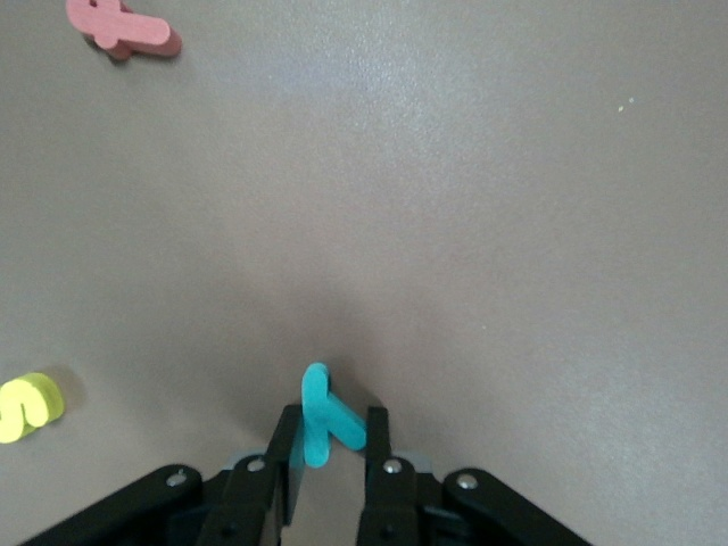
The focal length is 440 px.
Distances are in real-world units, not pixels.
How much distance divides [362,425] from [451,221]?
0.076 m

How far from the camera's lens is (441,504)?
10.9cm

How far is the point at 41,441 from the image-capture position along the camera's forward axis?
157mm

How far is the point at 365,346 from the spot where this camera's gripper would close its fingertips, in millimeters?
37

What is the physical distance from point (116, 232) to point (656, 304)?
0.625 feet

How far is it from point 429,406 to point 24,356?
14.5 cm

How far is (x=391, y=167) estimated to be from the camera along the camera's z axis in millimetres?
150

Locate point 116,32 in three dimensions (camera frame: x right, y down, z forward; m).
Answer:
(-0.079, -0.077, 0.138)

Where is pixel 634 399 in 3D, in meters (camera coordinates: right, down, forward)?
(0.096, 0.045, 0.157)

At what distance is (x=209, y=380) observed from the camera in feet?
0.511

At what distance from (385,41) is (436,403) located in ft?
0.412

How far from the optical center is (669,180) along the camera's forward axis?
0.493ft

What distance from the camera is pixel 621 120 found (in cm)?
14.9

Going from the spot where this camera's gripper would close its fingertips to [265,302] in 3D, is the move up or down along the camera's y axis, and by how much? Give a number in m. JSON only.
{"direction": "up", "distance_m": 0.050}

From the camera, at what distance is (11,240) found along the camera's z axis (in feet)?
0.496

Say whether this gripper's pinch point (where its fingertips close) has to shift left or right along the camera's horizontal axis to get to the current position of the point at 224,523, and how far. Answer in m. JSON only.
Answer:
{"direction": "left", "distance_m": 0.018}

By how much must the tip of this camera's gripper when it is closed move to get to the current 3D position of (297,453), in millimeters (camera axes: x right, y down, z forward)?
(-12, -1, -21)

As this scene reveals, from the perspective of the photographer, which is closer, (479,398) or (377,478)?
(377,478)

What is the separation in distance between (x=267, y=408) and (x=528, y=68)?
14.8cm

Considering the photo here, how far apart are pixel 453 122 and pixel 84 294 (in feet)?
0.462

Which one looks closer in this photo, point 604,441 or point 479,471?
point 479,471

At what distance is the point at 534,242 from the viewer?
15.2cm

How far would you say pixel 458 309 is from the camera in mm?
154

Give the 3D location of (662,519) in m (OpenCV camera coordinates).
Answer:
(0.109, 0.090, 0.160)
